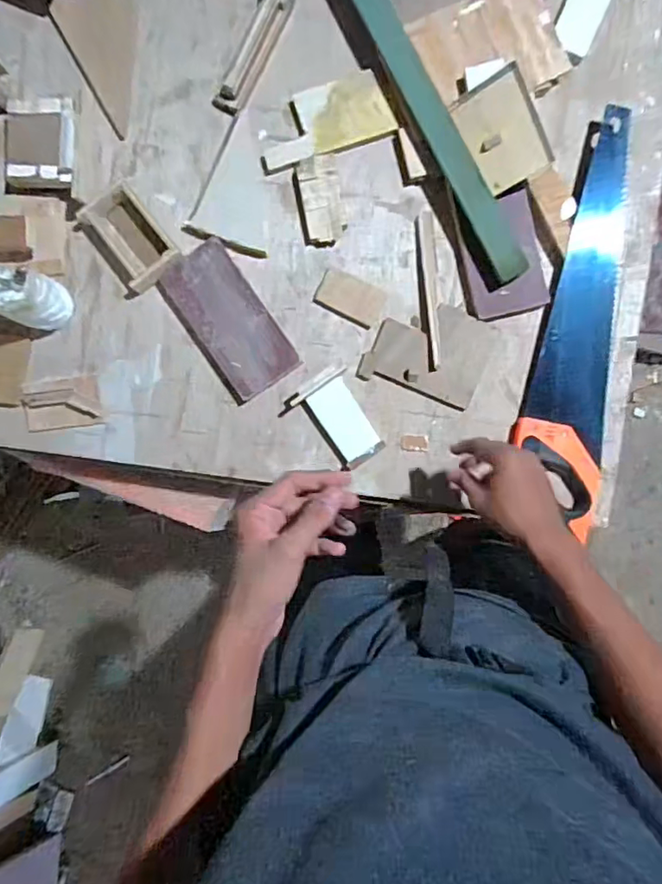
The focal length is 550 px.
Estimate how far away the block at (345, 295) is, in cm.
70.5
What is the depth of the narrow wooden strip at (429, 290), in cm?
69.6
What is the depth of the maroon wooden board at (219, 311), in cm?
70.0
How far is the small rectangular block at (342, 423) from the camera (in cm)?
70.2
